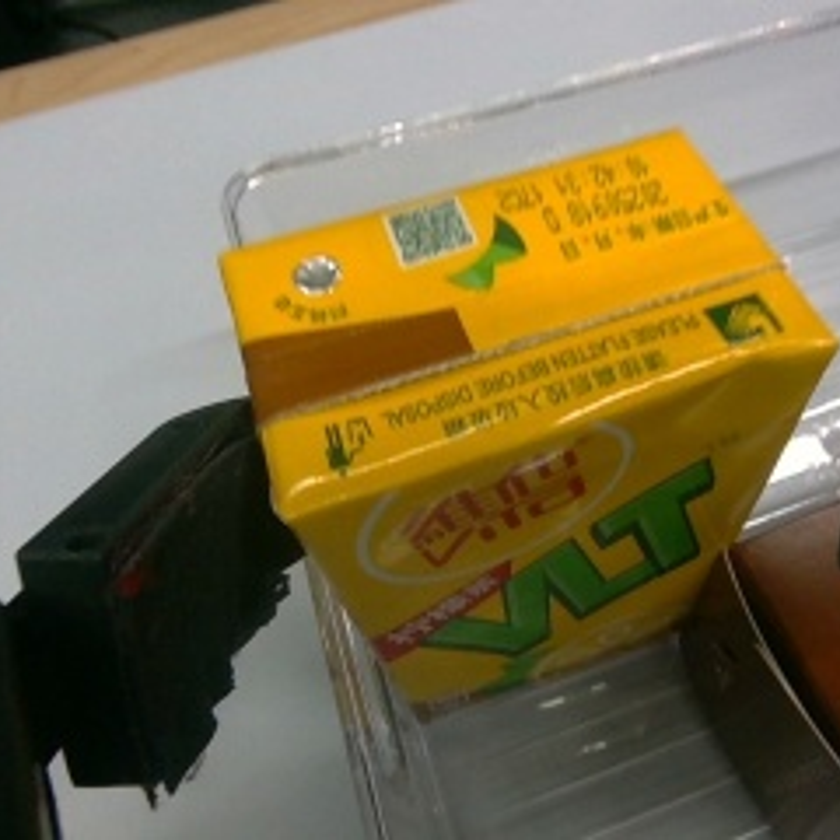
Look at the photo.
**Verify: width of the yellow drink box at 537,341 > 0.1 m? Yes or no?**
no

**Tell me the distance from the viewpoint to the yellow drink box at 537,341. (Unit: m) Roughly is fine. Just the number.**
0.08

